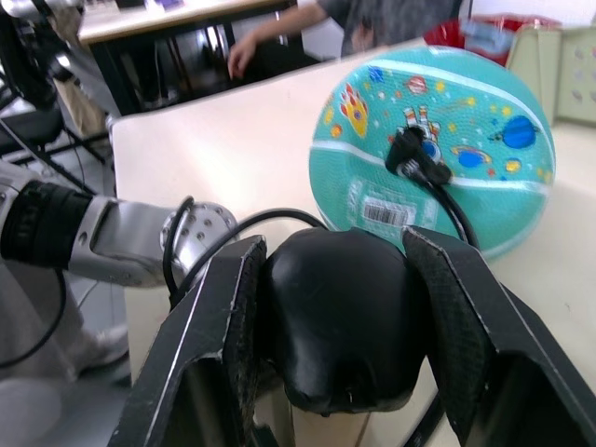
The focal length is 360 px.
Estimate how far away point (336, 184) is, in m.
0.248
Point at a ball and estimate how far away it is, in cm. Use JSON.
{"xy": [482, 121], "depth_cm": 21.2}
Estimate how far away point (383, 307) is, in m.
0.073
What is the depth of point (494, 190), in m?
0.218
